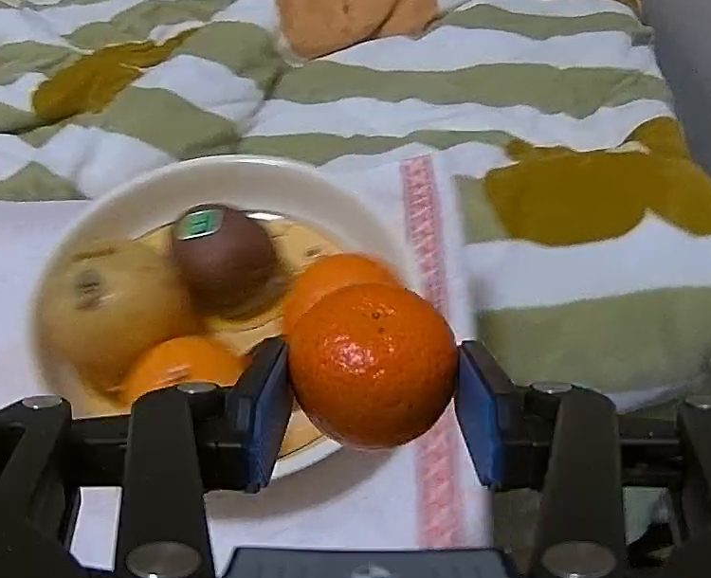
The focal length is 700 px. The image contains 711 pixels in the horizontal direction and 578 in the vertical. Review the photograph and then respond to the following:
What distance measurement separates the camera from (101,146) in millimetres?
666

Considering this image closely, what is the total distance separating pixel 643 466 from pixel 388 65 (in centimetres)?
79.4

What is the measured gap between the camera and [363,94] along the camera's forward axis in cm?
80.0

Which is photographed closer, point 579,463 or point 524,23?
point 579,463

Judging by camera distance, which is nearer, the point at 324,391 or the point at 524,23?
the point at 324,391

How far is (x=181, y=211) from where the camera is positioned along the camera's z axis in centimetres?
39.8

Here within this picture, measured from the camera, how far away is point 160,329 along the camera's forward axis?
0.31 m

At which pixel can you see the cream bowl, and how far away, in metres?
(255, 184), 0.399 metres

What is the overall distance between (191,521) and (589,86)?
2.611ft

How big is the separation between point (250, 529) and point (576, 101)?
2.065 ft

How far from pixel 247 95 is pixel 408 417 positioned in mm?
693

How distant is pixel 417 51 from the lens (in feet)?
2.75

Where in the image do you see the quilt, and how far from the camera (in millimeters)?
(208, 61), 756 millimeters

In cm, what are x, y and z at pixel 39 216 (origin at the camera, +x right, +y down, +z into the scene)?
(-20.4, -4.2, 42.4)

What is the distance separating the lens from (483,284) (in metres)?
0.54

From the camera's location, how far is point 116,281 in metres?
0.30

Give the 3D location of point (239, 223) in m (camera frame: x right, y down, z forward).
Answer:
(-0.058, -0.032, 0.350)

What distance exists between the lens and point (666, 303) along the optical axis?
1.615 ft

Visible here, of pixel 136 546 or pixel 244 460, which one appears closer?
pixel 136 546
